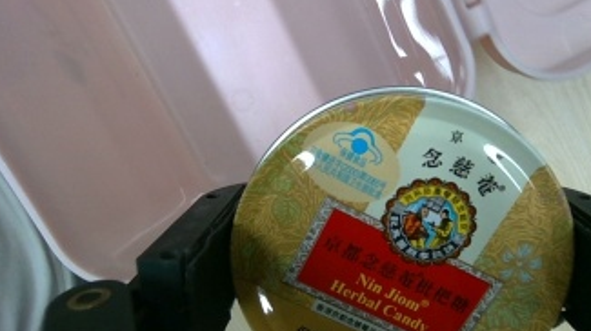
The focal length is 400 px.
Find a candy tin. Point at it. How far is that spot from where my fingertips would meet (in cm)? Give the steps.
Where the fingertips would meet: pixel (387, 204), depth ≈ 11.2 cm
Candy tin: pixel (402, 237), depth ≈ 6.8 cm
Ahead = object depth - fingertip depth = 6.8 - 11.2 = -4.4 cm
Right of the fingertips ≈ -0.1 cm
Down from the fingertips ≈ 0.3 cm
Total distance = sqrt(ahead^2 + right^2 + down^2) = sqrt((-4.4)^2 + (-0.1)^2 + 0.3^2) = 4.4 cm
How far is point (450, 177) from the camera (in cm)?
6.6
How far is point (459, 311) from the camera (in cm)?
7.2
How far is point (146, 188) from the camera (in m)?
0.227
